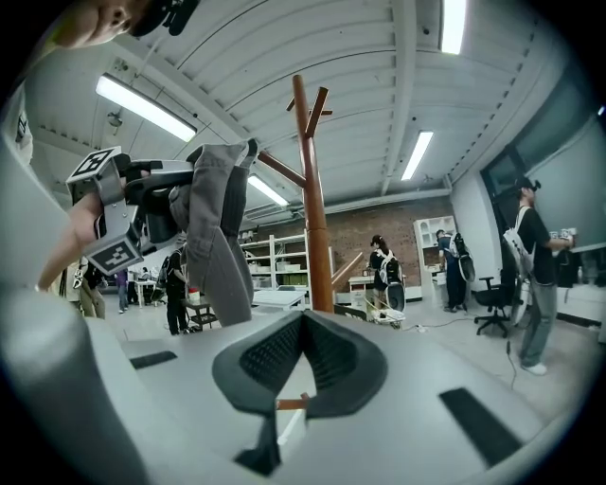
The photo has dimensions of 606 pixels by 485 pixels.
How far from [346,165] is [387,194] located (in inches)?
55.04

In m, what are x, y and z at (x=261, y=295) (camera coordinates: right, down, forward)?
(-0.553, 0.679, 1.715)

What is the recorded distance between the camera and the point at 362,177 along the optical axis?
2.554 meters

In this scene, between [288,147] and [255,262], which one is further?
[255,262]

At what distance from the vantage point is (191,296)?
168.5 cm

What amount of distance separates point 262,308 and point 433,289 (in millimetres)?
3040

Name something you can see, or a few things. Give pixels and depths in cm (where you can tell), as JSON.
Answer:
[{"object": "cap", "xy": [219, 228]}, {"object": "pole", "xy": [311, 219], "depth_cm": 20.3}]

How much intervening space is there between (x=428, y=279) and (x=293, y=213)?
10.988 feet

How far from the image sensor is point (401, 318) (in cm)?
114.6

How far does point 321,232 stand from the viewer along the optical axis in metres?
0.202

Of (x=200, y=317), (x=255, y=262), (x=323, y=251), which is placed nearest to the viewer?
(x=323, y=251)

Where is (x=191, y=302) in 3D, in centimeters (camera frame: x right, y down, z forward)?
(-152.6, 81.9, 153.9)

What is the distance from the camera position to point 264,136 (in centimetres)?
155.2

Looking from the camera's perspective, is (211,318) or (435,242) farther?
(435,242)

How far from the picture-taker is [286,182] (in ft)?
7.724

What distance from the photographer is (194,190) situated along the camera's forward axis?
14.0 cm

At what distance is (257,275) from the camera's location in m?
3.381

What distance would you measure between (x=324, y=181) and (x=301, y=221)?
51.32 inches
